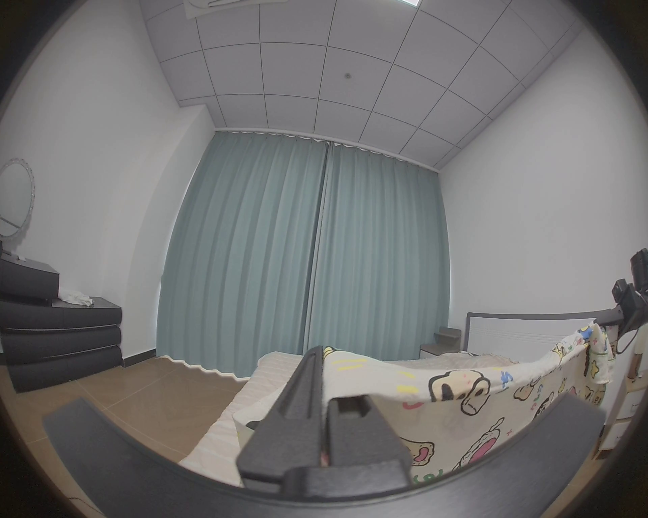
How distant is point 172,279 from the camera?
1477mm

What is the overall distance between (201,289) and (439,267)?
271.1 centimetres

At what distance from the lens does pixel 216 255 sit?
161.6 centimetres

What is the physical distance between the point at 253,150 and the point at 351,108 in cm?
127.8

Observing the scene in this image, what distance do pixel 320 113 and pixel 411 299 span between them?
2381 mm

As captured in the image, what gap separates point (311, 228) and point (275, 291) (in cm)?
73.2

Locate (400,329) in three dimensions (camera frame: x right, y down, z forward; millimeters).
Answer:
(831, 769, 1716)

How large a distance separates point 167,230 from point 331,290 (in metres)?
1.852

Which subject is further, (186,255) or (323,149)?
(323,149)

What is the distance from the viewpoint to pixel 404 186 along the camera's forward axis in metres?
2.097

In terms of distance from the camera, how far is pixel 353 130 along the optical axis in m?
1.873

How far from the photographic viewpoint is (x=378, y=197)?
6.549 ft

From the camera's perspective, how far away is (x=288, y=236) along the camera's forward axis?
1.749m

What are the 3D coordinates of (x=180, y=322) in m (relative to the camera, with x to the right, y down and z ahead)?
(-1.471, 0.653, 1.429)

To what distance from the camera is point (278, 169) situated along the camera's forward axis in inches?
74.20

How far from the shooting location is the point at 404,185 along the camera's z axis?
2.097 metres

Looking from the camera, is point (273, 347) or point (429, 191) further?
point (429, 191)

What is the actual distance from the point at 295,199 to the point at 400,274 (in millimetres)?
1417

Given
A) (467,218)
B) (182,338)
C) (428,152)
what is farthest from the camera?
(428,152)

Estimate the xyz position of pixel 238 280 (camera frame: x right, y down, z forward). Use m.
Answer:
(-0.828, 0.208, 1.610)

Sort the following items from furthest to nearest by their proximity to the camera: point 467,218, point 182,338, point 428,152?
point 428,152, point 467,218, point 182,338

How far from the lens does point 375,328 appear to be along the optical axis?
169.2 cm
